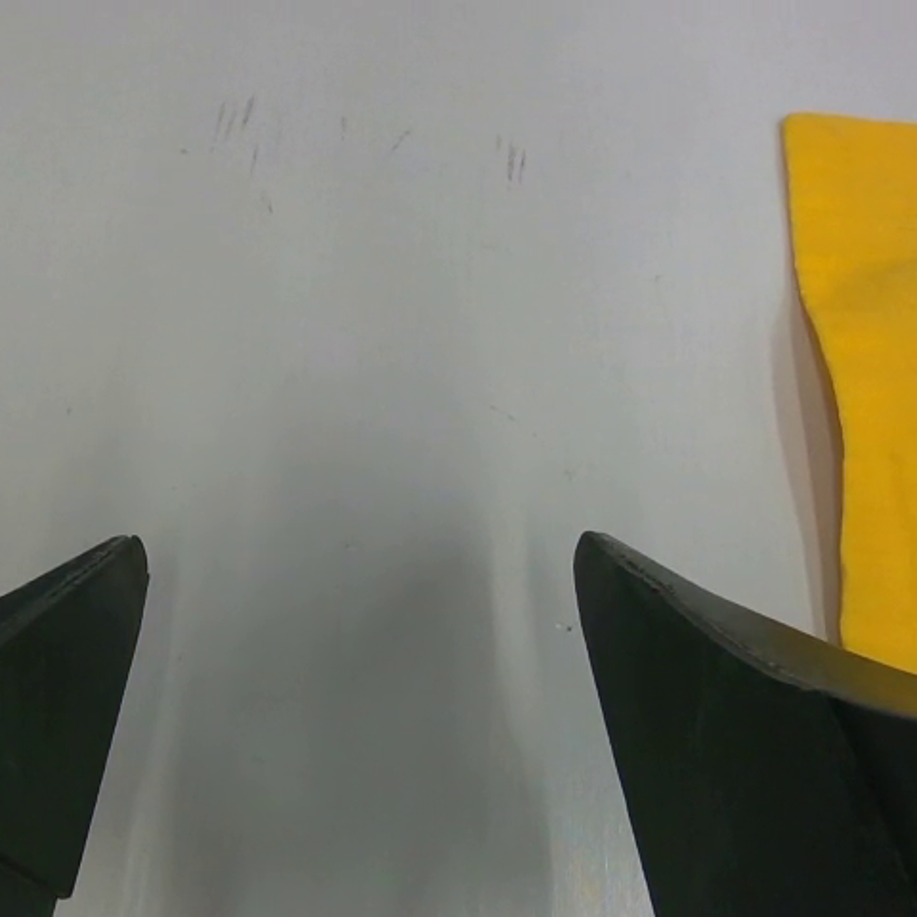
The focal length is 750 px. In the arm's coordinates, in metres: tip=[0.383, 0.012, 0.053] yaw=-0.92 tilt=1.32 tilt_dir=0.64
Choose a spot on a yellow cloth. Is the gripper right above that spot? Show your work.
Yellow cloth: at (870, 182)
Going straight down, the gripper lands at: (357, 604)
Gap right in the image ≈ 0.159 m
Gap up in the image ≈ 0.130 m
Image right, in the arm's axes = (cos(yaw), sin(yaw)) = (cos(-0.92), sin(-0.92)) = (0.606, -0.796)
Image up, in the arm's axes = (-sin(yaw), cos(yaw)) = (0.796, 0.606)
Move = gap right × image right + gap up × image up = 0.159 × (0.606, -0.796) + 0.130 × (0.796, 0.606) = (0.200, -0.048) m
Target = tip + move = (0.383, 0.012) + (0.200, -0.048) = (0.583, -0.036) m
Length of the move = √(0.200² + (-0.048)²) = 0.206 m
Lined up (within 0.02 m)? 0.206 ≥ 0.02, so no
